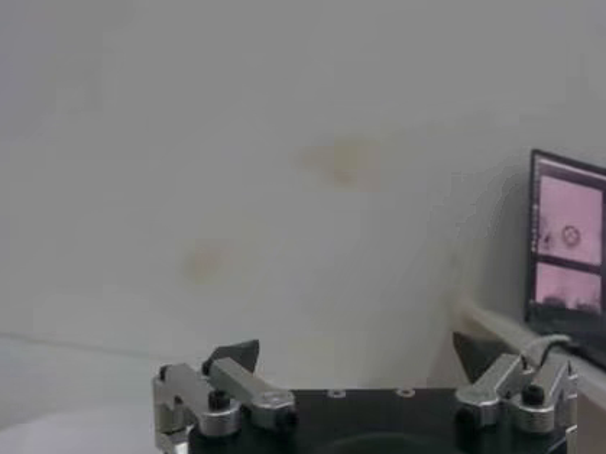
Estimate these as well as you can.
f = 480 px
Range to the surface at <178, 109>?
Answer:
66.0 cm
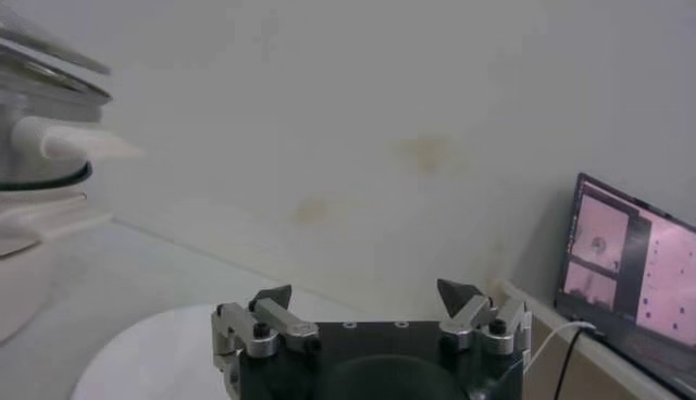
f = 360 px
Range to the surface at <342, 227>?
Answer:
66.7 cm
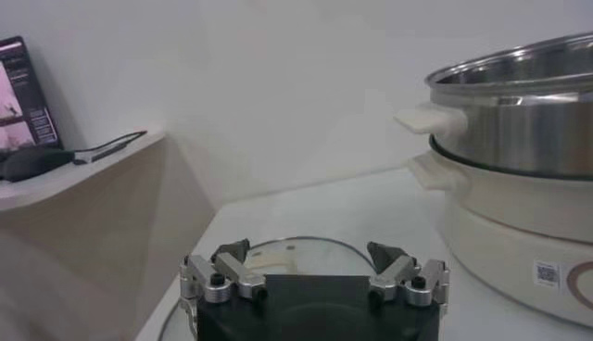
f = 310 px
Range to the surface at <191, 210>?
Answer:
76.0 cm
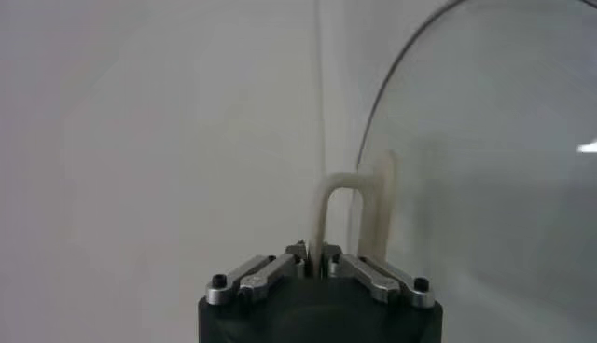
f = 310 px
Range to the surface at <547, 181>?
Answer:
13.7 cm
